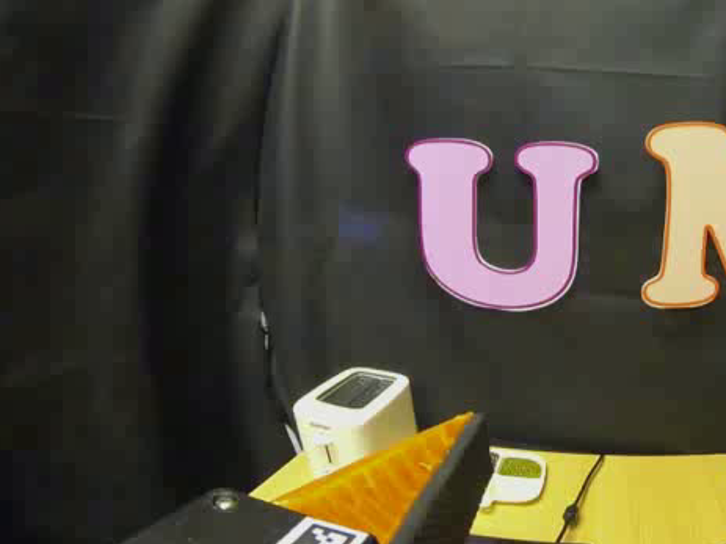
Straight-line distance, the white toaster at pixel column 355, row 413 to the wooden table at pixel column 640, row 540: 43 centimetres.
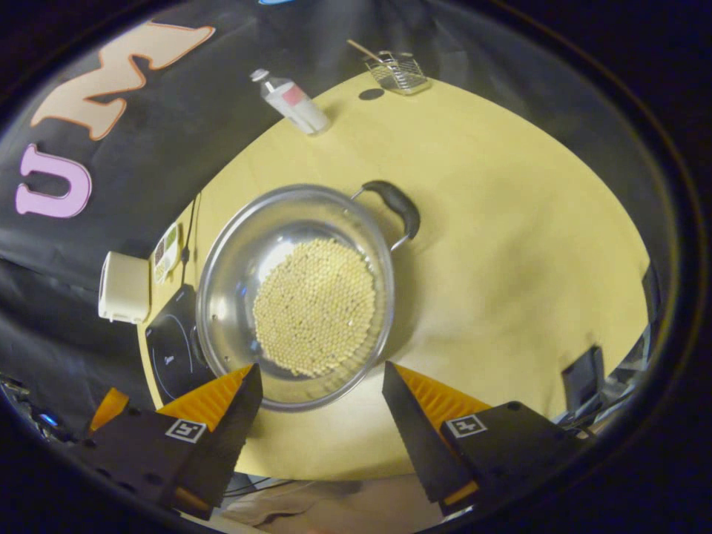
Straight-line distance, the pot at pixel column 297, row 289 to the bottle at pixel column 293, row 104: 35 centimetres.
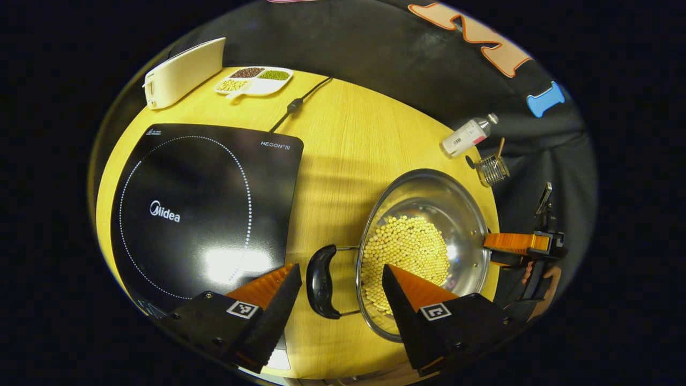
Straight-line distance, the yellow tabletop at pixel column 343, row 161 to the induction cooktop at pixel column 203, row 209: 20 centimetres.
